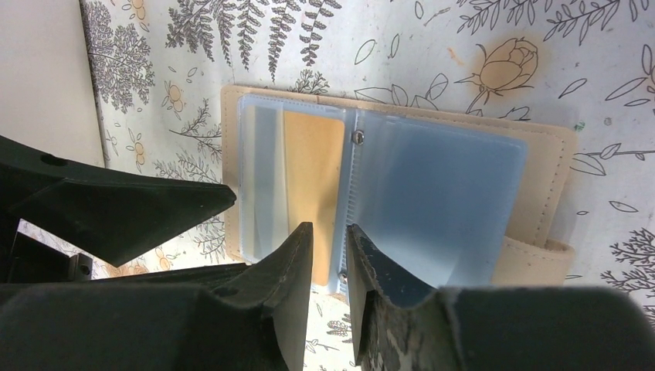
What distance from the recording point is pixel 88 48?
239 millimetres

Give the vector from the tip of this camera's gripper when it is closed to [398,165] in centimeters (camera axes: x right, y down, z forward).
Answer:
(2.9, -2.8, -1.0)

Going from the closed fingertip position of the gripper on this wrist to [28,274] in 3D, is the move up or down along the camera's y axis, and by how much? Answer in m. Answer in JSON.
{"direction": "down", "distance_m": 0.018}

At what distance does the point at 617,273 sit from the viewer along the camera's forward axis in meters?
0.12

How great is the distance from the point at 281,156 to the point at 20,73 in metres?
0.18

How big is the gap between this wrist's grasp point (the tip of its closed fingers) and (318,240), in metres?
0.02

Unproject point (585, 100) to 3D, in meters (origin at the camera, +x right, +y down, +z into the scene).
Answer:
(0.084, -0.029, 0.109)

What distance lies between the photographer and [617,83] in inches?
4.08

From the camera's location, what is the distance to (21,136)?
0.22 meters

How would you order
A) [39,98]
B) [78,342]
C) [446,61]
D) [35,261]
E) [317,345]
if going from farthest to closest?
[39,98], [317,345], [35,261], [446,61], [78,342]

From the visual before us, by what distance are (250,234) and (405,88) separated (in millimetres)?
120

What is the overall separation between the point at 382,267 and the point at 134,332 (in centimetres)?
7.0

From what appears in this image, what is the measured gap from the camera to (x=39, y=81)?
0.713 ft

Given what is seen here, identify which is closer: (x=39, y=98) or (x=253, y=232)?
(x=253, y=232)

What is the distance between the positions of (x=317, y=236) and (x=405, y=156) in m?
0.06

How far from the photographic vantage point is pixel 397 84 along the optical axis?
13.7 cm

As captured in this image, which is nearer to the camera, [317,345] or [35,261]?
[35,261]

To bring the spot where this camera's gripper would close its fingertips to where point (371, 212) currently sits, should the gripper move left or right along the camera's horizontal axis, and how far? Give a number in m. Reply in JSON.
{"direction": "right", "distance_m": 0.019}

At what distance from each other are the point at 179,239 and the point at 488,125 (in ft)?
0.71

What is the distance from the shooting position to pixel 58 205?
0.14 m

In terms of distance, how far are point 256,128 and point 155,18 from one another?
0.321 ft

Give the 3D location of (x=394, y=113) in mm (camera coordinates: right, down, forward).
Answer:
(27, -32, 141)

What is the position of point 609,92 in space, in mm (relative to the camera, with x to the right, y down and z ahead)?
(89, -31, 105)

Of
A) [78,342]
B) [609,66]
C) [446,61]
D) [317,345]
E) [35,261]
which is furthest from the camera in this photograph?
[317,345]

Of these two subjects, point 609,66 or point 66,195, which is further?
point 66,195

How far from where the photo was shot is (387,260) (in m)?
0.10

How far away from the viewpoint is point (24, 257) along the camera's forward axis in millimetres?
149
